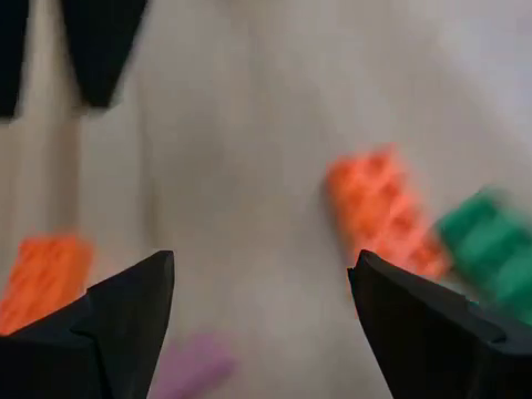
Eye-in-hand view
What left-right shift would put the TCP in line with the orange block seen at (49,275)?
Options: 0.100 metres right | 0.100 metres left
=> 0.100 metres left
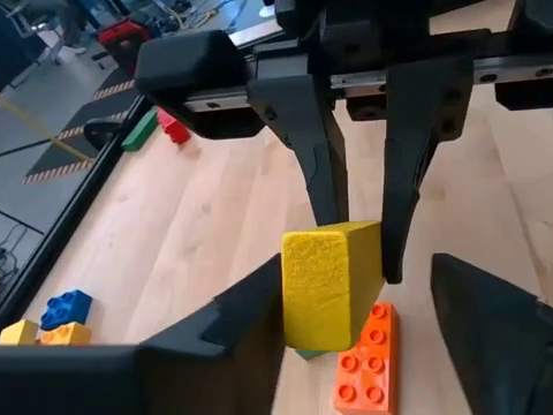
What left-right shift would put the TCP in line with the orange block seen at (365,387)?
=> 0.011 metres right
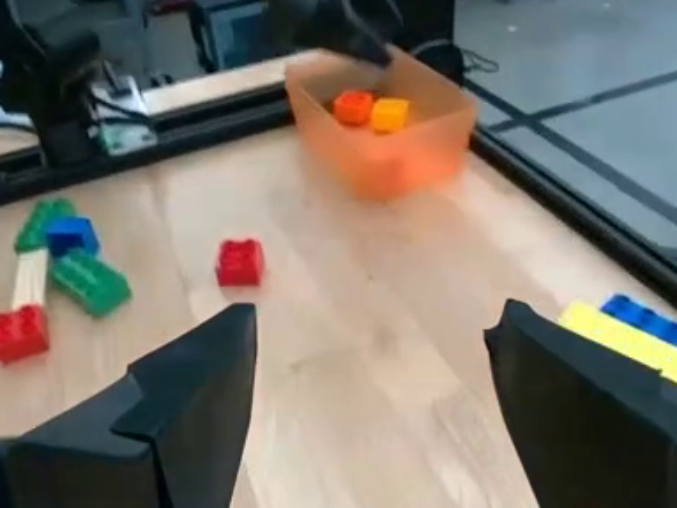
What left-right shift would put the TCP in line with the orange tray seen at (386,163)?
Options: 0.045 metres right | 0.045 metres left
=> 0.045 metres right
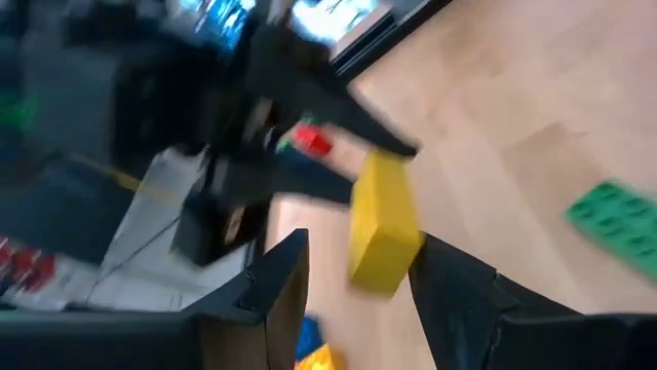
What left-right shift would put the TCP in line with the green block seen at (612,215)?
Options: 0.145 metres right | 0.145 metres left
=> 0.145 metres right
